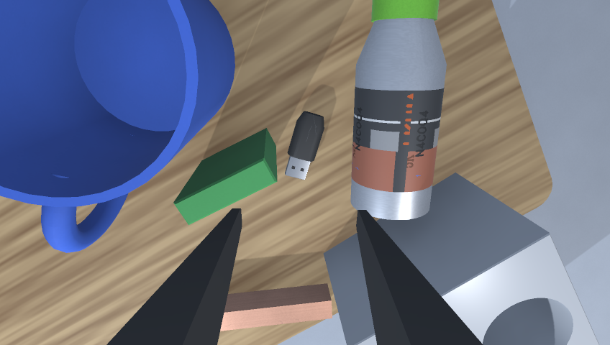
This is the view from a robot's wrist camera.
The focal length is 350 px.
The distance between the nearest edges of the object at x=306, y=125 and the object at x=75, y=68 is 39 millimetres.
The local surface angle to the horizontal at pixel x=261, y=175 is 0 deg.
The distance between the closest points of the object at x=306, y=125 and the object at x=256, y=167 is 7 millimetres.
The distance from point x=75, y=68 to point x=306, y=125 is 118 millimetres.
